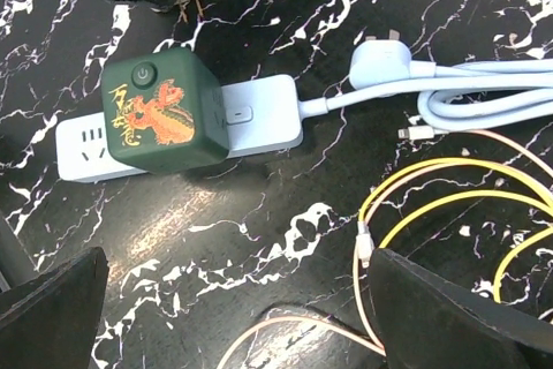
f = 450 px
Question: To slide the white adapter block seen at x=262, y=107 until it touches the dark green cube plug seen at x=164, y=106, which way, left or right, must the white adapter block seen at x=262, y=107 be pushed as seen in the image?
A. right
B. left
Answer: B. left

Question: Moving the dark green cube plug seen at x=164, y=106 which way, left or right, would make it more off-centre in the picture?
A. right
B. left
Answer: B. left

